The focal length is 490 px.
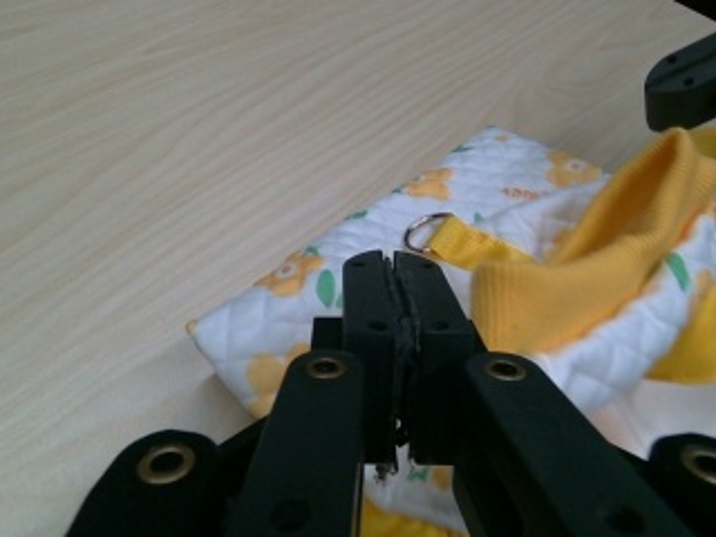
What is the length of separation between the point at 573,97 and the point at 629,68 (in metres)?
0.071

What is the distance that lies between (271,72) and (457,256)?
6.93 inches

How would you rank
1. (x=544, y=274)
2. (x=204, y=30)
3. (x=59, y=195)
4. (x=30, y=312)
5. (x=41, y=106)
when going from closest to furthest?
(x=544, y=274) → (x=30, y=312) → (x=59, y=195) → (x=41, y=106) → (x=204, y=30)

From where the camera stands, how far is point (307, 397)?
0.064 metres

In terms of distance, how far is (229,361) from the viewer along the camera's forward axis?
0.501 ft

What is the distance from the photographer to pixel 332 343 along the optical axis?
0.083 m

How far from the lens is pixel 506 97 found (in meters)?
0.314

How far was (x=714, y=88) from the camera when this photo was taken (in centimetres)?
16.8

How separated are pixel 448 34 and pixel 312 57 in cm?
10.7

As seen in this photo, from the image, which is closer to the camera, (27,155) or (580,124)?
(27,155)

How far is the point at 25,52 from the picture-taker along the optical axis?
0.266 metres

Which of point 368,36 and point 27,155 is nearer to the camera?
point 27,155

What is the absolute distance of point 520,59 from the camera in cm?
34.2

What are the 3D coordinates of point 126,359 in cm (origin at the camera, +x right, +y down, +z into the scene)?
(-8.7, 3.4, 18.0)

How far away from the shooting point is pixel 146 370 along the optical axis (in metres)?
0.180

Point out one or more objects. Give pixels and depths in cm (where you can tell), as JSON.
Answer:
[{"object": "yellow ribbed collar", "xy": [611, 240]}, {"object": "quilted cloth", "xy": [365, 229], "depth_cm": 19.9}, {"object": "metal D-ring", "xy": [426, 233]}]

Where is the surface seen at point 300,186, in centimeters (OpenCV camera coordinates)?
(-2.9, -4.1, 24.3)

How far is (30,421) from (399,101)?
24.4cm
